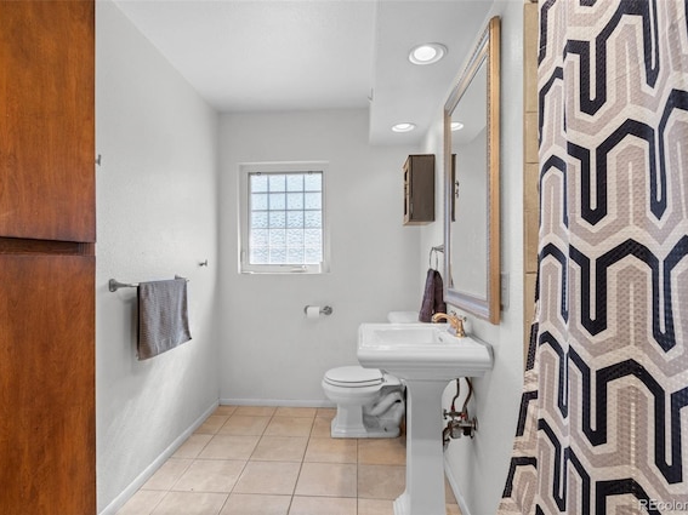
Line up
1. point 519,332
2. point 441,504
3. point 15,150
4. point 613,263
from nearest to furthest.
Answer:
point 613,263 → point 15,150 → point 519,332 → point 441,504

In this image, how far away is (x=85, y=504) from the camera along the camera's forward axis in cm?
115

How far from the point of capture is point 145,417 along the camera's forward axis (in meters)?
2.22

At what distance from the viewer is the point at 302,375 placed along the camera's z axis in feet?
11.2

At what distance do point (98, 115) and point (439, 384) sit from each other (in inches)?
75.7

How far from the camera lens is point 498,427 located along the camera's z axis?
5.01ft

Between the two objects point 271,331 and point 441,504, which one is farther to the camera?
point 271,331

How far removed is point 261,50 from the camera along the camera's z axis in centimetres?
242

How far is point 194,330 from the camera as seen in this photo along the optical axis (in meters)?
2.91

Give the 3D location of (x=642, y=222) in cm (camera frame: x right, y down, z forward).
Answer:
(45, -5, 64)

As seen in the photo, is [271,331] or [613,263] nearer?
[613,263]

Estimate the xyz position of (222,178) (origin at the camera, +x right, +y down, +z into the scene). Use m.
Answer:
(-1.03, -0.67, 3.43)

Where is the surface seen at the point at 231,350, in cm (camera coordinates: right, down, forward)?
(-96, 79, 343)

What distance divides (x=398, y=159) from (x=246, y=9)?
67.5 inches

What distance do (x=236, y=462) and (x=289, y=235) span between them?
1786 millimetres

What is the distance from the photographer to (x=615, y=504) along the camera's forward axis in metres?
0.67

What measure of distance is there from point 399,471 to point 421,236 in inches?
66.9

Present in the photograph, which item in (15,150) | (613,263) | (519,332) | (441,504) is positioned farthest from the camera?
(441,504)

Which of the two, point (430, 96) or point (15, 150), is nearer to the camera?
point (15, 150)

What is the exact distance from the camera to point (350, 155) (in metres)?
3.39

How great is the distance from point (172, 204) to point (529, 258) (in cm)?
212

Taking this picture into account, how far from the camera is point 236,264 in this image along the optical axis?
3.42 metres

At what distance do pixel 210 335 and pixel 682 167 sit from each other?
3134 millimetres
